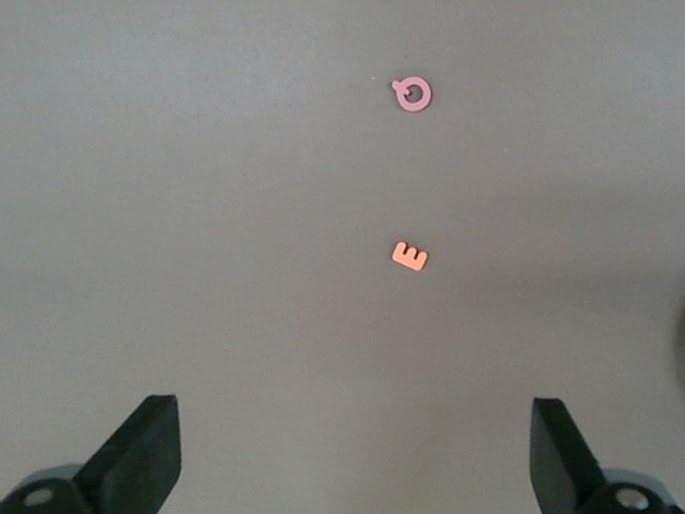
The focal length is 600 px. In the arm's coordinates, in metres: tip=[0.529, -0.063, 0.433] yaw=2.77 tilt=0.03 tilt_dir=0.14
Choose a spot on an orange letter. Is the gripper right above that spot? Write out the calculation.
Orange letter: at (411, 257)
Going straight down, the gripper lands at: (395, 221)
Offset right in the picture ≈ 0.015 m
Offset up in the picture ≈ -0.034 m
Picture right, in the arm's axes = (cos(yaw), sin(yaw)) = (cos(2.77), sin(2.77)) = (-0.932, 0.363)
Picture up, in the arm's axes = (-sin(yaw), cos(yaw)) = (-0.363, -0.932)
Move = offset right × picture right + offset up × picture up = 0.015 × (-0.932, 0.363) + (-0.034) × (-0.363, -0.932) = (-0.002, 0.037) m
New position = tip + move = (0.529, -0.063) + (-0.002, 0.037) = (0.527, -0.026) m
Distance to move = √((-0.002)² + 0.037²) = 0.037 m
Lined up (within 0.02 m)? 0.037 ≥ 0.02, so no
